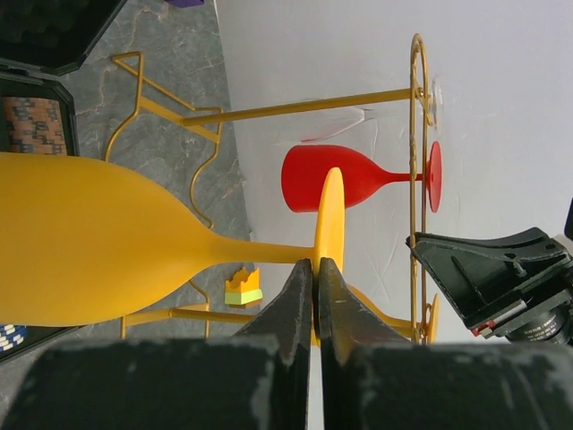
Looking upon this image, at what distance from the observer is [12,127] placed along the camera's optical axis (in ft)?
0.974

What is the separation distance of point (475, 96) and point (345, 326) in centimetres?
61.6

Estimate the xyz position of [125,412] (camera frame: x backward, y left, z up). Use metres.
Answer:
(-0.031, 0.012, -0.015)

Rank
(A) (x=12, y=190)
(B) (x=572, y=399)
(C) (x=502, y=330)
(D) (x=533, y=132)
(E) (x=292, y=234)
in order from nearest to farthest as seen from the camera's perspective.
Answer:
(B) (x=572, y=399), (A) (x=12, y=190), (C) (x=502, y=330), (D) (x=533, y=132), (E) (x=292, y=234)

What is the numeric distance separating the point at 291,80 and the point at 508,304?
525 mm

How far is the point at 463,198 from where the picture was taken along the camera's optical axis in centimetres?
63.0

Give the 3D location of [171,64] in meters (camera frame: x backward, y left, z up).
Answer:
(-0.544, 0.155, 0.206)

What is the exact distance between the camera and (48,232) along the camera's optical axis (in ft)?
0.512

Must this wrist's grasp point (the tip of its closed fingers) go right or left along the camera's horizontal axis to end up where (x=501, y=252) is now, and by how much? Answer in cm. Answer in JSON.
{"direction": "right", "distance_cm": 17.1}

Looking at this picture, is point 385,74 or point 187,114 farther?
point 385,74

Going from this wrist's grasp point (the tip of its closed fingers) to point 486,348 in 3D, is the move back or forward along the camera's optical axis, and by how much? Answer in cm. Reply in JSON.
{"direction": "back", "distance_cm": 11.7}

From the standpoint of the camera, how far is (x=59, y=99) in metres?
0.333

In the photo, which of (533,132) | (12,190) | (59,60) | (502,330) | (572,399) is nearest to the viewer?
(572,399)

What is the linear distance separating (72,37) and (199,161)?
0.938 ft

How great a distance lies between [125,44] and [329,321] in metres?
0.485

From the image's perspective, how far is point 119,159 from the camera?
0.461 meters

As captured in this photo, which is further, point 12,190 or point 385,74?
point 385,74

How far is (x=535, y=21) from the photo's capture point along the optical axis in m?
0.527

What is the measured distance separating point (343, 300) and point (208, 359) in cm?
6.8

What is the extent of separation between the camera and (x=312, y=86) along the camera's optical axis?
0.676 metres

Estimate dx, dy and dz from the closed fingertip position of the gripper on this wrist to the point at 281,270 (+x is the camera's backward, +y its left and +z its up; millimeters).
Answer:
(-657, 21, -97)

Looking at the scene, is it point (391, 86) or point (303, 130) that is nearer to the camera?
point (391, 86)

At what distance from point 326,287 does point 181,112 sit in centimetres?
50.7

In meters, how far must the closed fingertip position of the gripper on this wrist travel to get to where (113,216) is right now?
0.084

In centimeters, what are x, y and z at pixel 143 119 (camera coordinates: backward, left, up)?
(-49.6, 17.5, 11.8)

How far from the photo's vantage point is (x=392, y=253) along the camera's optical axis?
70.3 cm

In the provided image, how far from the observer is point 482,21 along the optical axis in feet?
1.816
